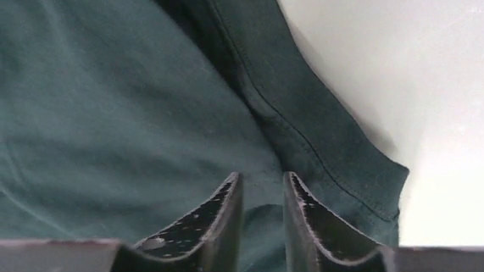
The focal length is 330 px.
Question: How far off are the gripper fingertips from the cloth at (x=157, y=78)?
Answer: 6.9 cm from the fingertips.

